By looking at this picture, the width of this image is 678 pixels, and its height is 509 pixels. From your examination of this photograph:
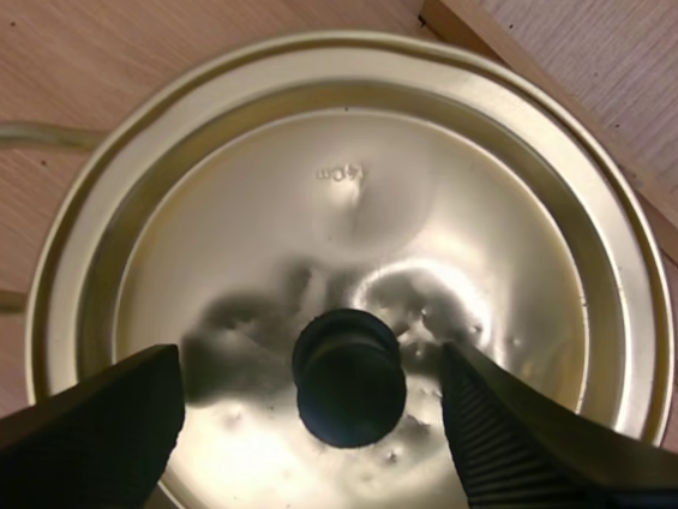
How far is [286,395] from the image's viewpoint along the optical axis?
138 millimetres

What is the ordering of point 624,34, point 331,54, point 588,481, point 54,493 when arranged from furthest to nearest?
1. point 624,34
2. point 331,54
3. point 54,493
4. point 588,481

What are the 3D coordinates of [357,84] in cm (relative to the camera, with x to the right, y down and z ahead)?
(0.5, -4.4, 11.9)

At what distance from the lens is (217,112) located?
12.0cm

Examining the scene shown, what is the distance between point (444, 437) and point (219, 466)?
67 millimetres

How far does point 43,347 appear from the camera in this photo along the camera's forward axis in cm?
12.6

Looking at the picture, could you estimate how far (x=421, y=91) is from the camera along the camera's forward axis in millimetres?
119

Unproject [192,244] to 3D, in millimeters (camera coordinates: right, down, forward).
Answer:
(-42, -3, 137)

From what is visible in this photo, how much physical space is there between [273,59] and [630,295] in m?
0.112

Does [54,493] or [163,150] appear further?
[163,150]

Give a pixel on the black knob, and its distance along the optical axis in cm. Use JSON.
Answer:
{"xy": [349, 376], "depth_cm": 10.8}

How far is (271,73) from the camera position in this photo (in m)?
0.118

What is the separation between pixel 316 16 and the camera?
187 millimetres

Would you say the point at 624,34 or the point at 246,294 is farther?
the point at 624,34

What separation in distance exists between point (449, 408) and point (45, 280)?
11.3 centimetres

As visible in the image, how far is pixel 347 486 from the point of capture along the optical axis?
140 millimetres

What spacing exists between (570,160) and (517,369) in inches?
2.36

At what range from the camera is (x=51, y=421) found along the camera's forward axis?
8.4cm
